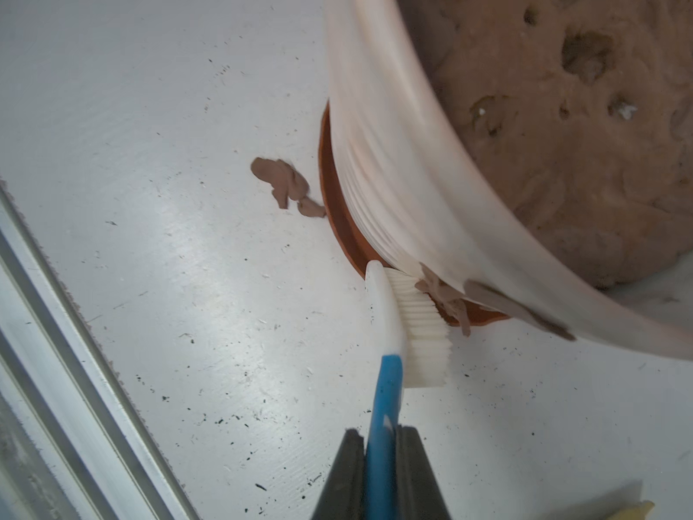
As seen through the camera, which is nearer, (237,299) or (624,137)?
(624,137)

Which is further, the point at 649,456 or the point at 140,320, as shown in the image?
the point at 649,456

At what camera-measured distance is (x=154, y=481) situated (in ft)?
0.682

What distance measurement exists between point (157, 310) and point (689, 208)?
0.289 metres

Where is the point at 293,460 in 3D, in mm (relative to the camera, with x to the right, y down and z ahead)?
(-39, 142, 217)

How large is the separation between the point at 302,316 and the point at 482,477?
0.197 m

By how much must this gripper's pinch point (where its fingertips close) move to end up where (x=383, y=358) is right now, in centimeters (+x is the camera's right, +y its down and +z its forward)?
(0.4, -2.0, 1.3)

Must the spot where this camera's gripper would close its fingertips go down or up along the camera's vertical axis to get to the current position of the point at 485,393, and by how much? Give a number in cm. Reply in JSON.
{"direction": "down", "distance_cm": 5.0}

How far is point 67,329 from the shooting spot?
202mm

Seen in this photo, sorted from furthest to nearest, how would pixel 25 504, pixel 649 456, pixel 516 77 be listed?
pixel 649 456 > pixel 25 504 > pixel 516 77

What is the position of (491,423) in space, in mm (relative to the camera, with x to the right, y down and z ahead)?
(123, 129, 234)

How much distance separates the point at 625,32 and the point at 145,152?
26.2 cm

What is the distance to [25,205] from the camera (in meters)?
0.200

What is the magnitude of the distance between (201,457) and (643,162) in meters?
0.295

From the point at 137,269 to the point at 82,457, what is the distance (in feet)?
0.408

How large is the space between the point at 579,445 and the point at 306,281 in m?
0.276

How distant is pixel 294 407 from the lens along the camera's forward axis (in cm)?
21.7

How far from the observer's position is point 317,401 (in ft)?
0.719

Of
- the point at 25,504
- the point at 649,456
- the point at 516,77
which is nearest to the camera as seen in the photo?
the point at 516,77

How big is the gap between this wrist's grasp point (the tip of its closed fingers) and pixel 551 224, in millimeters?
96

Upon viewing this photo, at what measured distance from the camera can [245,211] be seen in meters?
0.214

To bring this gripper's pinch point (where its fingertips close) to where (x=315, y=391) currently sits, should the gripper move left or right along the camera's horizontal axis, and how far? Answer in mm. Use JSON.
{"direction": "left", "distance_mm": 33}

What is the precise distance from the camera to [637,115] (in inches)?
4.23

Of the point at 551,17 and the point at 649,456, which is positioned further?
the point at 649,456

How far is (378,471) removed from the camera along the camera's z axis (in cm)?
7.0

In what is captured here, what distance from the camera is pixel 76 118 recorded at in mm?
203

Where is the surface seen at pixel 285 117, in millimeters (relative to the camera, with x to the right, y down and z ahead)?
(-43, -96, 217)
